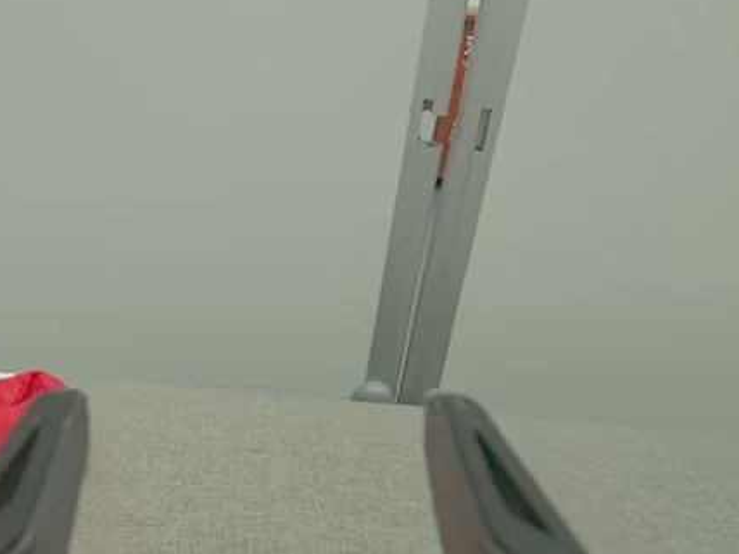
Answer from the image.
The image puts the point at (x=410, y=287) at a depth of 792 mm.
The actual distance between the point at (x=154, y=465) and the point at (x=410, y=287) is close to 440 mm.
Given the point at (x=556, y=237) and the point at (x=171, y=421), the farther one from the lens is the point at (x=556, y=237).
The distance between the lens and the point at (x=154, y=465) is 380 mm.
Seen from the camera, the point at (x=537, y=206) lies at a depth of 781 mm.
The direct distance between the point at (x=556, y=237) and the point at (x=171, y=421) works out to 464 mm.
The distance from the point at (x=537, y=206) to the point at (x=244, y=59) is 284 mm.
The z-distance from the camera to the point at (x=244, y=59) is 709 mm.
